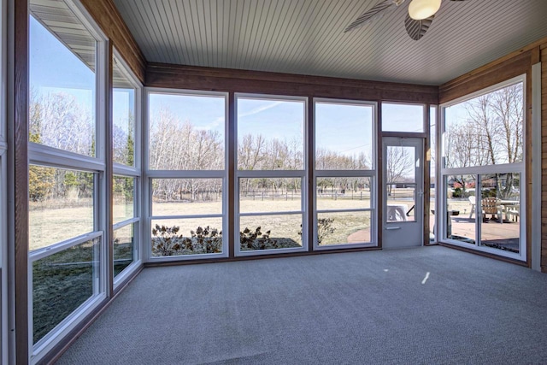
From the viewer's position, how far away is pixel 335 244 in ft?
16.5

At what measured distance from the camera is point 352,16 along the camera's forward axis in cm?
313

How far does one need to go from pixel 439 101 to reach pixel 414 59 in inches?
68.6

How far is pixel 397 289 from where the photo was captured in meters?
3.19

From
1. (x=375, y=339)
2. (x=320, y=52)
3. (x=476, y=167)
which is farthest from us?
(x=476, y=167)

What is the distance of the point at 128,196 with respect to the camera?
3.72 m

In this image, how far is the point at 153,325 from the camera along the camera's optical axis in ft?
7.98

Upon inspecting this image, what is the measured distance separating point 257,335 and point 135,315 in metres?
1.27

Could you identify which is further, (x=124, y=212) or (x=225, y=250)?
(x=225, y=250)

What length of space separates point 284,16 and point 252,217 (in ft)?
9.95

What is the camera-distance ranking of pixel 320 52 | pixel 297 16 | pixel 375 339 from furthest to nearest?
1. pixel 320 52
2. pixel 297 16
3. pixel 375 339

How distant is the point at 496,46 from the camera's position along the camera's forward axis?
3871 millimetres

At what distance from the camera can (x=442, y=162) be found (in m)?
5.45

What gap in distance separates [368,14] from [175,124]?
3.21m

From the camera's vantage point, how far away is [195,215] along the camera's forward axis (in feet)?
14.4

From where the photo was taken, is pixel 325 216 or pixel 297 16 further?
pixel 325 216

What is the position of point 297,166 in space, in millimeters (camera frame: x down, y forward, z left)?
(-299, 4863, -433)

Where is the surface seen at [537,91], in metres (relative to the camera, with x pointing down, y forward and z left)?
(-1.30, 3.80, -3.80)

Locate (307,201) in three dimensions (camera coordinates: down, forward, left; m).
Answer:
(0.35, 4.85, -0.62)

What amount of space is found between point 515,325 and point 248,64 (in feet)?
15.0

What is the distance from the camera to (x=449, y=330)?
230 centimetres

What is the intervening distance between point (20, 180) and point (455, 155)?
20.7 feet

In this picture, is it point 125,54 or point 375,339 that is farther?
point 125,54
